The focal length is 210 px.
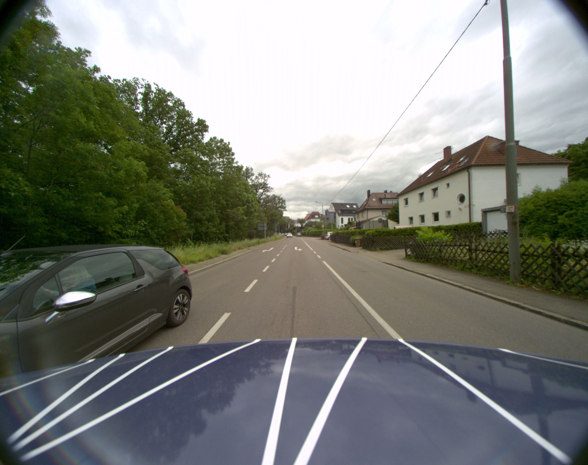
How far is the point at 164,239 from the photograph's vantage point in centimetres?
1595

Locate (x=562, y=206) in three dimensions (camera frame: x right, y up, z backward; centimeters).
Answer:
(991, 104, -766)

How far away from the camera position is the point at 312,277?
776 centimetres

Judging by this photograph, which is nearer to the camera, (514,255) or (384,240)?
(514,255)

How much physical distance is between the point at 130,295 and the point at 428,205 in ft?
95.8

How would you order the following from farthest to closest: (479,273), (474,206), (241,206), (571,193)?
(241,206), (474,206), (571,193), (479,273)

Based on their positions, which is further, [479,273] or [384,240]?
[384,240]

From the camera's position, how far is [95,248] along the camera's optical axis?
11465mm

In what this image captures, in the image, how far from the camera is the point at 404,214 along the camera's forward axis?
3061 centimetres

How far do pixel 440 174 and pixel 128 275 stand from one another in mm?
29484

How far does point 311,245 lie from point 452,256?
19.2 meters

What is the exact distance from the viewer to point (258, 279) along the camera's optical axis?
764 centimetres

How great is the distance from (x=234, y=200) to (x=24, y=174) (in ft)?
60.9

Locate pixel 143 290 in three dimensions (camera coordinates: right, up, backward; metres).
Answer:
(-2.11, -0.77, -2.87)

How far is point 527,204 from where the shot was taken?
30.5 feet

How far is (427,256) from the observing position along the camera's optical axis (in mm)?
9739

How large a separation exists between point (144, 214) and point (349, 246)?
18.8 metres

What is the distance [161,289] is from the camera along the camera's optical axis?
3241 mm

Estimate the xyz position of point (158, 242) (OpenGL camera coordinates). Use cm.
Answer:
(-1041, -57, -1577)

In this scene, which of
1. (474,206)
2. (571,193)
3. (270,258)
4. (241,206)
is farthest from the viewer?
(241,206)

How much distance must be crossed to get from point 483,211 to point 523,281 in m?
14.2

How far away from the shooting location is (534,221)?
27.9ft

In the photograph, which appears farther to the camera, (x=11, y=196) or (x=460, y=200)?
(x=460, y=200)
